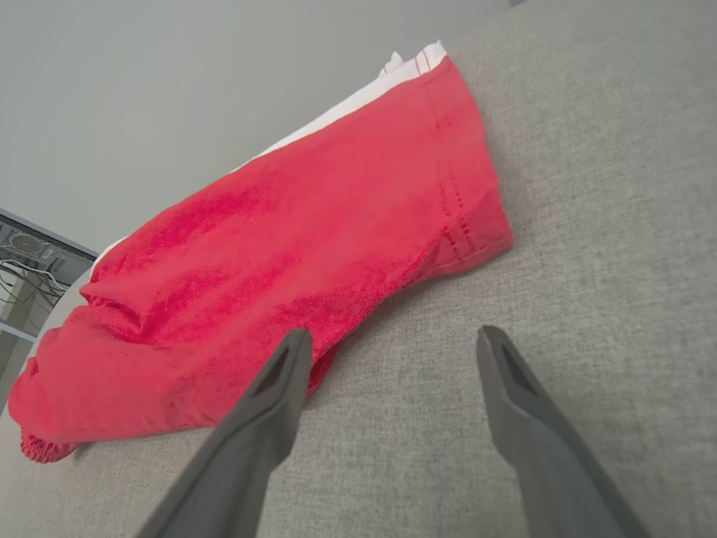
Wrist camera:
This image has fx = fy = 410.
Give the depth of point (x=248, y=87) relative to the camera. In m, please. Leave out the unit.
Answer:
0.578
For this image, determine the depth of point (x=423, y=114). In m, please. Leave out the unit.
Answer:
0.177
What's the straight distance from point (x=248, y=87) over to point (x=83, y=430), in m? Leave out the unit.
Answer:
0.493
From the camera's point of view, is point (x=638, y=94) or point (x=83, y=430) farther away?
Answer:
point (x=83, y=430)
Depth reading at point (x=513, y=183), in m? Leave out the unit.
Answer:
0.139
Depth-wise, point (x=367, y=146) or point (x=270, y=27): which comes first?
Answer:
point (x=367, y=146)
